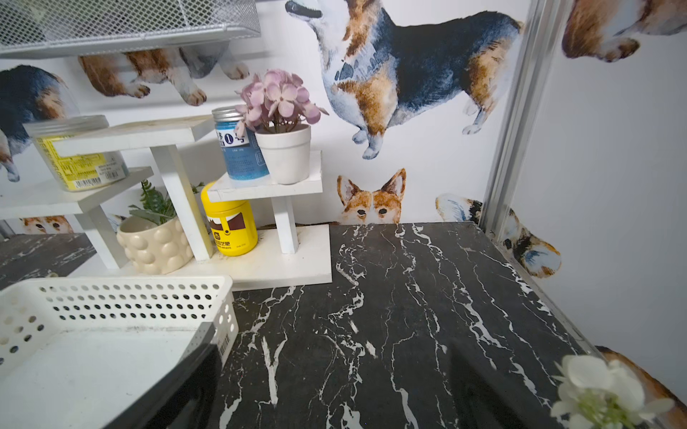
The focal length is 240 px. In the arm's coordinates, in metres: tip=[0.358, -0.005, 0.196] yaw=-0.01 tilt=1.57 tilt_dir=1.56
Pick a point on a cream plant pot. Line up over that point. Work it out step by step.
Cream plant pot: at (156, 246)
Going straight down, the gripper lands: below the image
Offset right in the image ~ -0.294 m
Offset up in the image ~ 0.258 m
Image right, in the arm's axes = (cos(yaw), sin(yaw)) = (cos(-0.01), sin(-0.01)) = (1.000, -0.010)
Image up, in the arm's axes = (-sin(yaw), cos(yaw)) = (0.010, 1.000)
Move = offset right * image right + offset up * image up = -0.294 * (1.000, -0.010) + 0.258 * (0.010, 1.000) = (-0.291, 0.261) m
New position = tip + move = (0.358, -0.005) + (-0.291, 0.261) = (0.067, 0.256) m
Length of the move = sqrt((-0.291)**2 + 0.261**2) = 0.391 m
Already lined up (within 0.02 m)? 0.391 >= 0.02, so no
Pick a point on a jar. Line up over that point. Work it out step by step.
Jar: at (244, 159)
Going straight down, the gripper lands: below the image
Offset right in the image ~ -0.120 m
Offset up in the image ~ 0.253 m
Image right, in the arm's axes = (cos(yaw), sin(yaw)) = (cos(-0.01), sin(-0.01)) = (1.000, -0.010)
Image up, in the arm's axes = (-sin(yaw), cos(yaw)) = (0.010, 1.000)
Move = offset right * image right + offset up * image up = -0.120 * (1.000, -0.010) + 0.253 * (0.010, 1.000) = (-0.117, 0.254) m
New position = tip + move = (0.358, -0.005) + (-0.117, 0.254) = (0.241, 0.249) m
Length of the move = sqrt((-0.117)**2 + 0.254**2) = 0.280 m
Already lined up (within 0.02 m)? 0.280 >= 0.02, so no
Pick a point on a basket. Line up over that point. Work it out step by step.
Basket: at (94, 337)
Going straight down, the gripper lands: below the image
Offset right in the image ~ -0.344 m
Offset up in the image ~ 0.160 m
Image right, in the arm's axes = (cos(yaw), sin(yaw)) = (cos(-0.01), sin(-0.01)) = (1.000, -0.010)
Image up, in the arm's axes = (-sin(yaw), cos(yaw)) = (0.010, 1.000)
Move = offset right * image right + offset up * image up = -0.344 * (1.000, -0.010) + 0.160 * (0.010, 1.000) = (-0.342, 0.163) m
New position = tip + move = (0.358, -0.005) + (-0.342, 0.163) = (0.016, 0.158) m
Length of the move = sqrt((-0.342)**2 + 0.163**2) = 0.379 m
Already lined up (within 0.02 m)? 0.379 >= 0.02, so no
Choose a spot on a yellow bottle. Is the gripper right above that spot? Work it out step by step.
Yellow bottle: at (230, 215)
Going straight down, the gripper lands: below the image
Offset right in the image ~ -0.179 m
Offset up in the image ~ 0.291 m
Image right, in the arm's axes = (cos(yaw), sin(yaw)) = (cos(-0.01), sin(-0.01)) = (1.000, -0.010)
Image up, in the arm's axes = (-sin(yaw), cos(yaw)) = (0.010, 1.000)
Move = offset right * image right + offset up * image up = -0.179 * (1.000, -0.010) + 0.291 * (0.010, 1.000) = (-0.176, 0.293) m
New position = tip + move = (0.358, -0.005) + (-0.176, 0.293) = (0.182, 0.288) m
Length of the move = sqrt((-0.176)**2 + 0.293**2) = 0.342 m
Lined up (within 0.02 m)? 0.342 >= 0.02, so no
